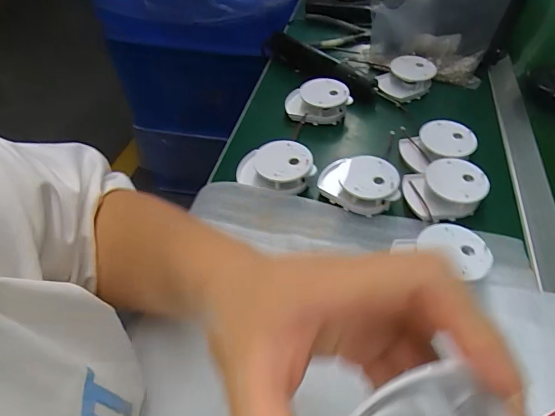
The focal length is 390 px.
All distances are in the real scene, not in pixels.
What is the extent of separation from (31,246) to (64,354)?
6.0 cm

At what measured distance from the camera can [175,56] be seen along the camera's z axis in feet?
3.233

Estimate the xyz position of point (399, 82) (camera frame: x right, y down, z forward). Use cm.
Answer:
(18.2, -18.6, 56.1)

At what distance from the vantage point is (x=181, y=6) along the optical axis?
2.851ft

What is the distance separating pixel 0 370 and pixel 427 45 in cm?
59.8

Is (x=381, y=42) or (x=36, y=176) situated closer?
(x=36, y=176)

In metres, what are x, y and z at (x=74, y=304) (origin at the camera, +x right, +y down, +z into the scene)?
(-0.114, 0.055, 0.232)

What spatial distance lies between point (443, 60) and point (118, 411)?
59.1 centimetres

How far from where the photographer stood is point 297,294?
0.142m

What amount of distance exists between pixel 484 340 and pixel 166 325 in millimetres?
264

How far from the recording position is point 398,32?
59.3 centimetres

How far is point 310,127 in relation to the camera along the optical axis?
20.66 inches

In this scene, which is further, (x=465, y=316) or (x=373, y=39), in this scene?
(x=373, y=39)

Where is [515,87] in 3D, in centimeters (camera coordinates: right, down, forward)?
(38.3, -19.4, 59.4)

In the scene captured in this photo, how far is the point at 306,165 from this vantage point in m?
0.422

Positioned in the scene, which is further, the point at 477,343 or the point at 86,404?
the point at 86,404

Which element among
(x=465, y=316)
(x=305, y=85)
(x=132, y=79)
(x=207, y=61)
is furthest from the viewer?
(x=132, y=79)

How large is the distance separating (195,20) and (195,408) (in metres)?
0.821

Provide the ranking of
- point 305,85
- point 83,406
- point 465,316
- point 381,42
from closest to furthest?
1. point 465,316
2. point 83,406
3. point 305,85
4. point 381,42

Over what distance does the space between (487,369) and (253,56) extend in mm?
906

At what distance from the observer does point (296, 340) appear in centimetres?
13.8

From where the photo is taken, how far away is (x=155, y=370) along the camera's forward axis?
0.311 meters

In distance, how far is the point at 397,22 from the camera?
1.910 feet
